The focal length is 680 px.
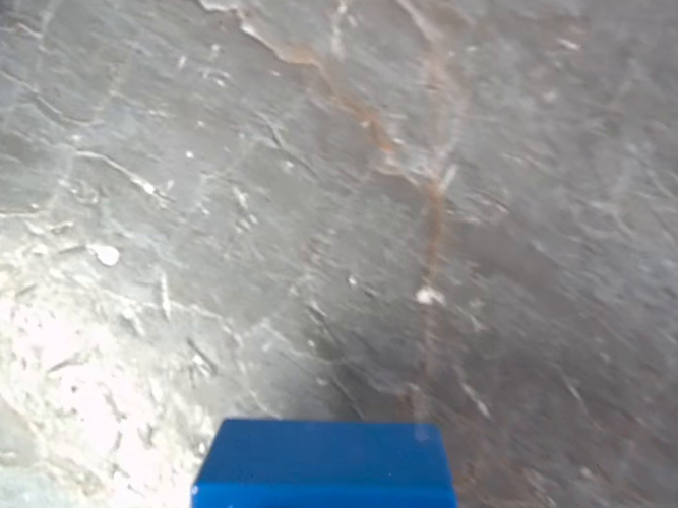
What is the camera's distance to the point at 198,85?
0.384 ft

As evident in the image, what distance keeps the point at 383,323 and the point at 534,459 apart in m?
0.035

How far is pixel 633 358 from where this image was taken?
0.396 ft

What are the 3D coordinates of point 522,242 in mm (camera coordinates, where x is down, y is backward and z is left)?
(-2, -119, -31)

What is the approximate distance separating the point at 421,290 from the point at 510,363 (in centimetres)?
2.0

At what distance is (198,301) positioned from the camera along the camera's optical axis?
12.2cm

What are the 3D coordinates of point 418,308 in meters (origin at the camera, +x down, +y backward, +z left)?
(0.008, -0.121, -0.014)

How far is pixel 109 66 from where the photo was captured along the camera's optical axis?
0.117m

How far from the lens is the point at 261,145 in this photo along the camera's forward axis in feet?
0.387

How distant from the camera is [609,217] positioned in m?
0.118

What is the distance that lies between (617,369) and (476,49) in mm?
57

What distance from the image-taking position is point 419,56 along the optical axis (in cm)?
11.5

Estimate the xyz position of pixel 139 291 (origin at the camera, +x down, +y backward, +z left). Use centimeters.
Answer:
(0.6, -12.2, 3.6)

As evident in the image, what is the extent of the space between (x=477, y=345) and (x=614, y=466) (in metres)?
0.031

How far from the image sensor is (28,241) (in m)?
0.121

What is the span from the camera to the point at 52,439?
0.413ft

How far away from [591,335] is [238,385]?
0.062m
